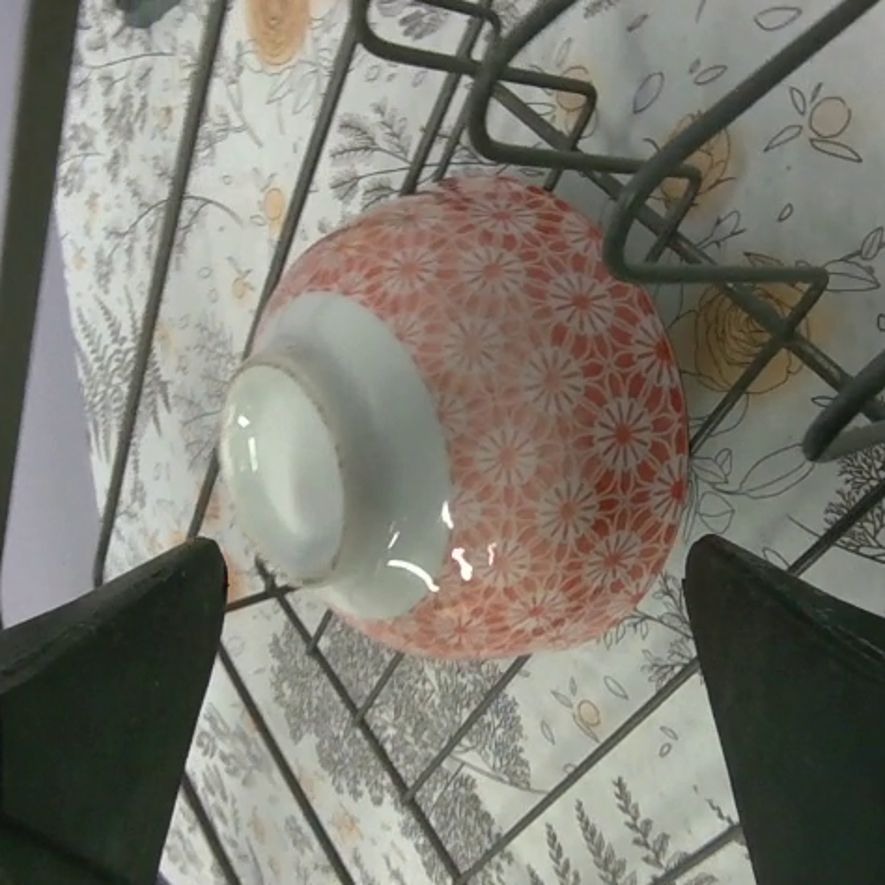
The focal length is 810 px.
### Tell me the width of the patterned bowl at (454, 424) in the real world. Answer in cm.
9.8 centimeters.

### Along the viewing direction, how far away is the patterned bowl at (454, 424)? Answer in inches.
5.7 inches.

